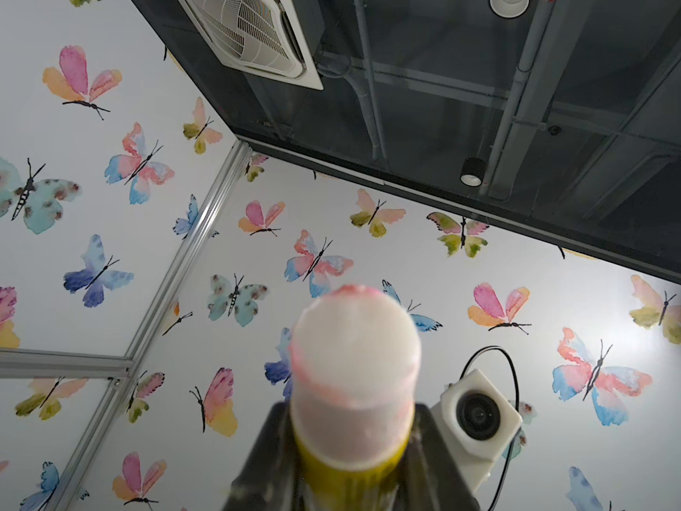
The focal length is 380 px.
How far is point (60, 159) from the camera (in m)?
0.577
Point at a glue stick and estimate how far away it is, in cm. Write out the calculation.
Pixel: (350, 458)
Opposite edges: (289, 410), (414, 410)
Apparent span = 414 - 289 = 125 px
Actual span ~ 2.0 cm
Distance = focal length * actual span / apparent span = 380 * 2.0 / 125 = 6.1 cm
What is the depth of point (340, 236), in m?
0.819
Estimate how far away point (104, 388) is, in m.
0.770
